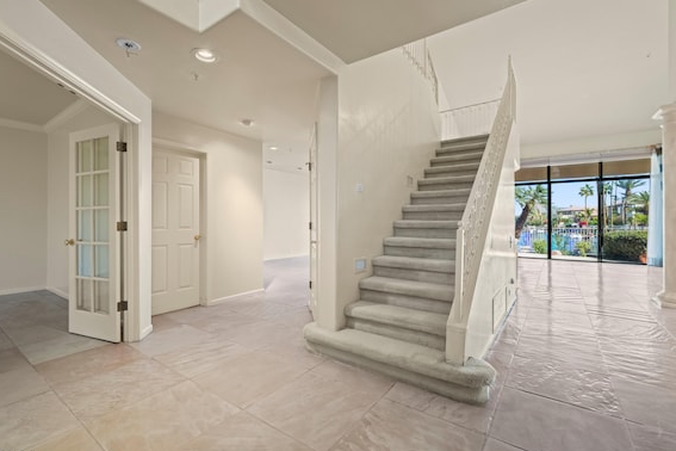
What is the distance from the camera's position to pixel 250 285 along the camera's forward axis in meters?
4.74

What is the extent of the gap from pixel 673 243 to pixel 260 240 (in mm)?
5752

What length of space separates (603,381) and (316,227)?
2.57 m

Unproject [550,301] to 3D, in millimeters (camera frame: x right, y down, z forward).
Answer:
(2972, 1068, 4229)

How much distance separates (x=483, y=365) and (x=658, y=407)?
1.03 meters

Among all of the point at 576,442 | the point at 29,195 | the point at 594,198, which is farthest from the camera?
the point at 594,198

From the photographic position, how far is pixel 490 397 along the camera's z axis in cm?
197

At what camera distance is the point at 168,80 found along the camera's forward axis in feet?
8.96

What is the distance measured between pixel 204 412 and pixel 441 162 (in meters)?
4.31

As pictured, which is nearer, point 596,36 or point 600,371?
point 600,371

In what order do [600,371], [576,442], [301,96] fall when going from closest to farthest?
[576,442], [600,371], [301,96]

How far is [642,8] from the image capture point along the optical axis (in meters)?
3.51

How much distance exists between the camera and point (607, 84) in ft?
17.1

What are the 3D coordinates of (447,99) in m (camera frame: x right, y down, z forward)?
(2.38, -2.75, 6.54)

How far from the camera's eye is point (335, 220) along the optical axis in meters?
2.65

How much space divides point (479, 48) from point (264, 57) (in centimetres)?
365

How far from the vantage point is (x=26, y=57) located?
5.40ft

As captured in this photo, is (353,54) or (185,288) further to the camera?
(185,288)

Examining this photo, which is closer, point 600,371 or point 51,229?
point 600,371

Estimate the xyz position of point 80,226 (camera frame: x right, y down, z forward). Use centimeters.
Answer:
(-274, 1, 309)

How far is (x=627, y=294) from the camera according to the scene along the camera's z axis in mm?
4614

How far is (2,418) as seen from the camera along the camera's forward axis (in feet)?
5.60

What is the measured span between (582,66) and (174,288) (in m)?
6.86
